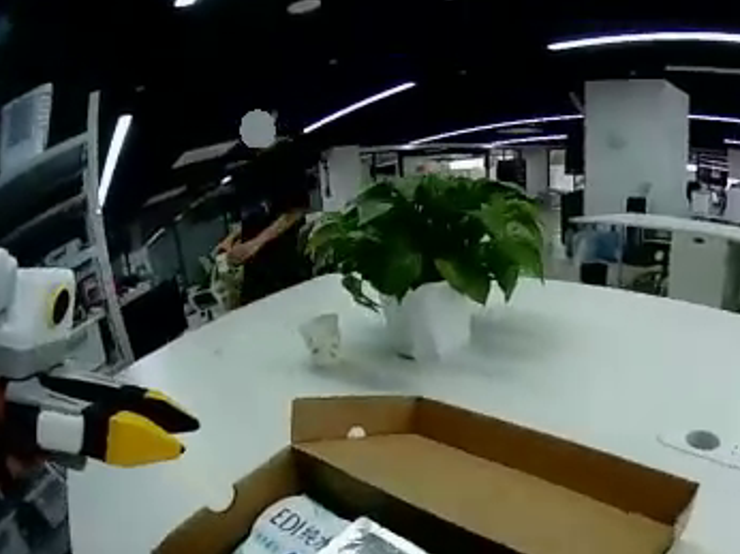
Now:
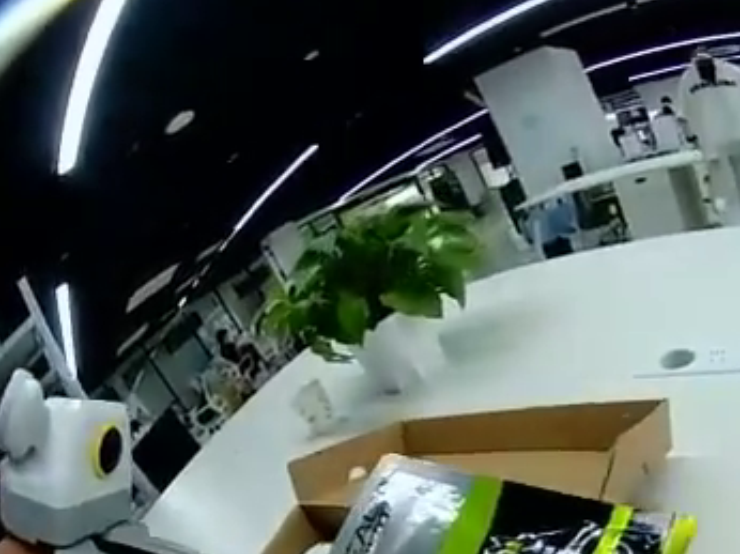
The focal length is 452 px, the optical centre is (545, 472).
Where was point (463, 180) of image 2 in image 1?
[529, 172]
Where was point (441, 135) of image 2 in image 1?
[529, 122]
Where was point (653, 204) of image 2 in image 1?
[701, 266]
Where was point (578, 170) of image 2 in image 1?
[642, 206]
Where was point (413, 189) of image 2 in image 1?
[480, 161]
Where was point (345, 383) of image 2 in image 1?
[361, 329]
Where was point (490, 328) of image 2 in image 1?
[523, 331]
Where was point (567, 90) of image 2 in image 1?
[665, 128]
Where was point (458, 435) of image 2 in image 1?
[473, 435]
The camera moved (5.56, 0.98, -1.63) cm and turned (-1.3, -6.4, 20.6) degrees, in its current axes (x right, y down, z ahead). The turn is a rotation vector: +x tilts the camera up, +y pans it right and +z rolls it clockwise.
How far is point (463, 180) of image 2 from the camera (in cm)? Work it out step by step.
Same point in image 1: (529, 172)
Lens distortion: too large to triangulate
Depth ≈ 501.0 cm
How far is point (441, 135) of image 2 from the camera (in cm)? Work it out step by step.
Same point in image 1: (529, 122)
Lens distortion: too large to triangulate
Depth ≈ 463.4 cm
